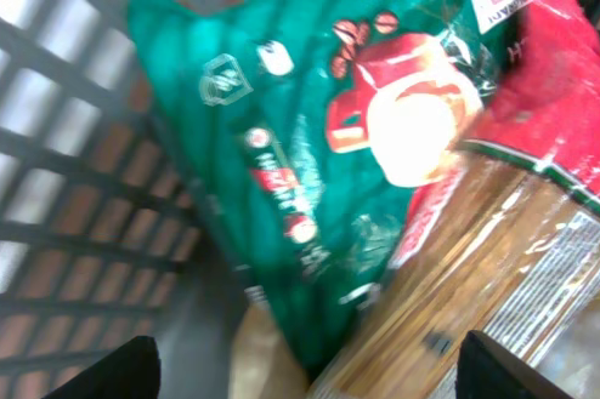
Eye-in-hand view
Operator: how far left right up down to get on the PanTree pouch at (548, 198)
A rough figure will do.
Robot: Right 10 cm / up 1 cm
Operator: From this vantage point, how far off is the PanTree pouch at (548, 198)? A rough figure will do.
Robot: 15 cm
